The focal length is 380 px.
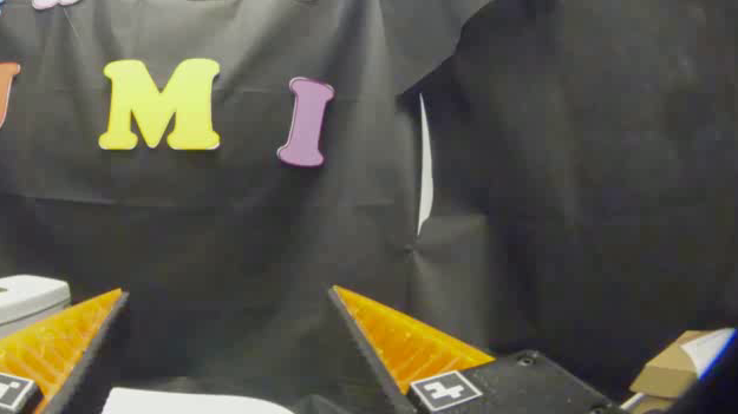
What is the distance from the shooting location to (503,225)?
32.44 inches

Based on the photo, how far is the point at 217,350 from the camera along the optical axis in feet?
3.75

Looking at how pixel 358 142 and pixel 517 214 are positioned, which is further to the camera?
pixel 358 142

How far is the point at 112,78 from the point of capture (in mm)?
894

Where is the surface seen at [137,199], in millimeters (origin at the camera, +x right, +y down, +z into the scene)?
(-671, -6, 973)

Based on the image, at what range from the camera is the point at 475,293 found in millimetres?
880

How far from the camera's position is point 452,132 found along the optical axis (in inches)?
38.42

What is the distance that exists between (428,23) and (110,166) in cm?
103.3

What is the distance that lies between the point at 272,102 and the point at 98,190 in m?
0.63

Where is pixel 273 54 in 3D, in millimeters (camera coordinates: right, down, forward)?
(-280, -546, 1076)

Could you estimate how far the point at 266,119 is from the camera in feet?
3.56

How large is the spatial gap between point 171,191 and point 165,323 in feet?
1.70

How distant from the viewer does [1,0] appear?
668 mm

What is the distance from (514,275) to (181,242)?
3.069ft

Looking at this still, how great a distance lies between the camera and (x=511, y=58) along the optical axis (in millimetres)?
705

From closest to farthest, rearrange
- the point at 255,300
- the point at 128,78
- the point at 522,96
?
the point at 522,96, the point at 128,78, the point at 255,300

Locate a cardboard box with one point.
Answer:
[673, 363]

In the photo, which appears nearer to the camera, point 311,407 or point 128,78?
point 128,78
